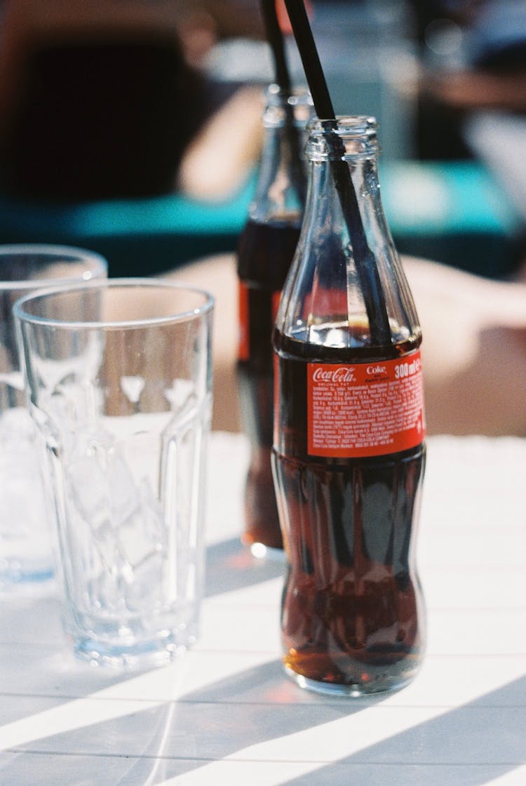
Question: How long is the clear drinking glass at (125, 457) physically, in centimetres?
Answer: Maybe 15.7 cm.

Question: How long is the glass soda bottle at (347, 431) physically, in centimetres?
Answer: Maybe 22.5 cm.

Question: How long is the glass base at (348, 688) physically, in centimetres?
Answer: Maybe 5.0 cm.

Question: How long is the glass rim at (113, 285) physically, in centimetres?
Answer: Maybe 8.2 cm.

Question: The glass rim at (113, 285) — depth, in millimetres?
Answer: 692 mm, roughly.

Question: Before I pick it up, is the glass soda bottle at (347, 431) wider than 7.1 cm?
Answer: no

